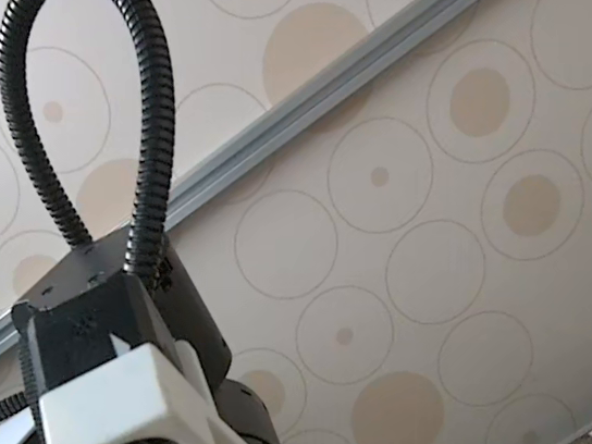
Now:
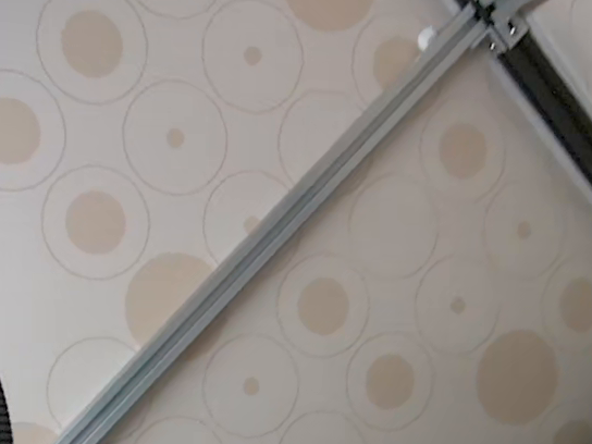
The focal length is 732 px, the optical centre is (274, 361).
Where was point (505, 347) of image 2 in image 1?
out of view
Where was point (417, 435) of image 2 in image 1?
[545, 271]
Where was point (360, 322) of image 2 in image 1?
[517, 131]
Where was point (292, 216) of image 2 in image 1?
out of view
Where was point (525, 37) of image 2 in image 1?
out of view
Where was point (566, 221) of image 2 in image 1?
out of view
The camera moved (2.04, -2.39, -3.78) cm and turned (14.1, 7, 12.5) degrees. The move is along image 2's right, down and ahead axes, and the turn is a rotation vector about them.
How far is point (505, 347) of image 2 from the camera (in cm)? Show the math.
In image 1: out of view, so can't triangulate
Depth ≈ 84.5 cm
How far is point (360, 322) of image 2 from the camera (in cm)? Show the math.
In image 1: (517, 131)
Lens distortion: small, but non-square pixels can throw off triangulation
Depth ≈ 80.4 cm
